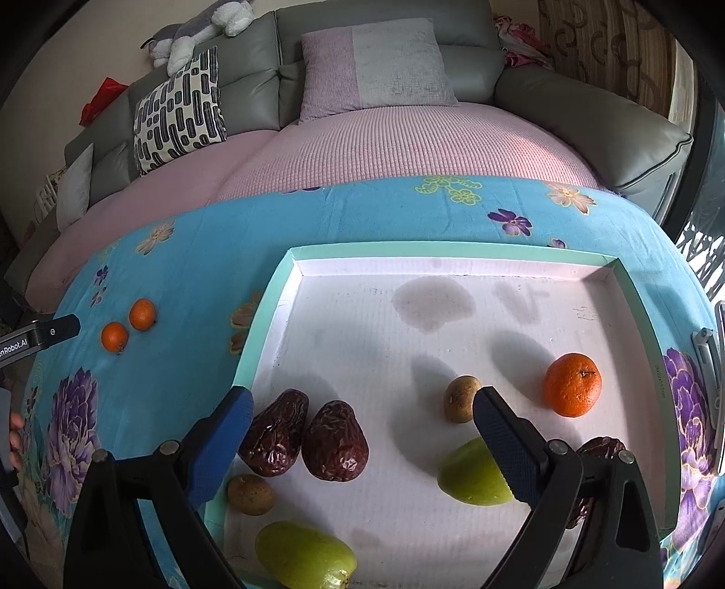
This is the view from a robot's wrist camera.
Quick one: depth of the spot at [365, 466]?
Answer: approximately 128 mm
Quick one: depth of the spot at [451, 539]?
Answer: approximately 107 mm
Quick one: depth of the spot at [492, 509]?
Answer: approximately 113 mm
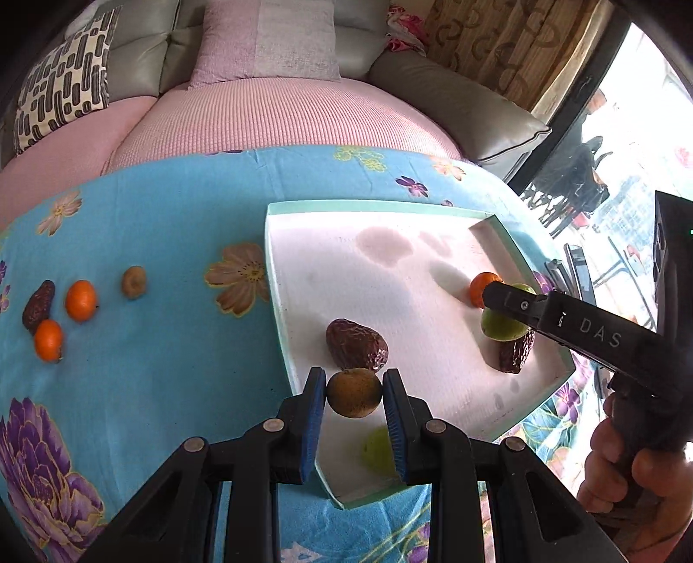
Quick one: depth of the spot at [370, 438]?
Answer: approximately 146 mm
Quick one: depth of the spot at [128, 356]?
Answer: approximately 145 mm
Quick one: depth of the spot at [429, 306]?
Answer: approximately 237 mm
